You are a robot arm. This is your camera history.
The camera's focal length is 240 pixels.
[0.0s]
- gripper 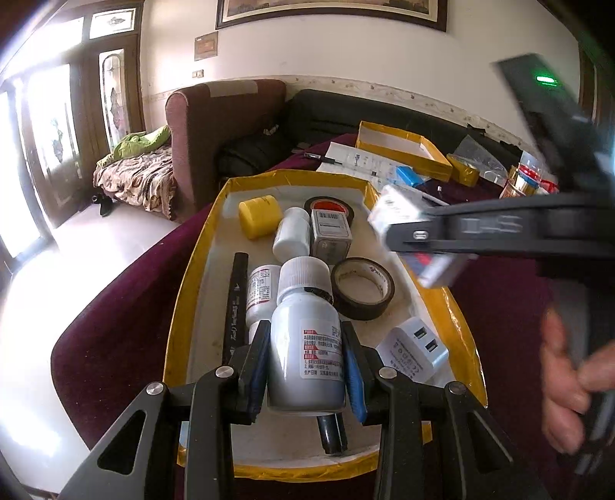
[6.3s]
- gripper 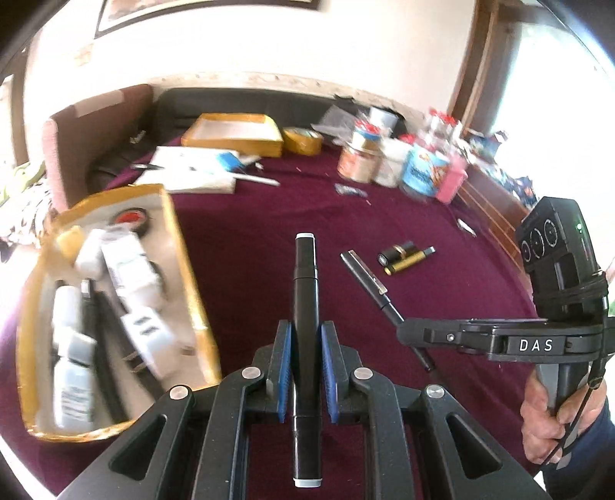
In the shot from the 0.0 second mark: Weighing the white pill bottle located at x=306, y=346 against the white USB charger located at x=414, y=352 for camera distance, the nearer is the white pill bottle.
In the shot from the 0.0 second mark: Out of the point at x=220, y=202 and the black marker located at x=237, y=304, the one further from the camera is the point at x=220, y=202.
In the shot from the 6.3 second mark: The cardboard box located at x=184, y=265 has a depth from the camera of 18.1cm.
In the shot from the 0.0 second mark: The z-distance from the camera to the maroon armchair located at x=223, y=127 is 112.8cm.
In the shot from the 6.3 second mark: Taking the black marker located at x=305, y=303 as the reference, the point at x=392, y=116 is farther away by 39.5cm.
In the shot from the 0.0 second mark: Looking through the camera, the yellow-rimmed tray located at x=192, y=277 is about 16.0cm away.
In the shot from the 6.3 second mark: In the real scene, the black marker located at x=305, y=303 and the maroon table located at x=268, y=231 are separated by 21.1cm, point to point.
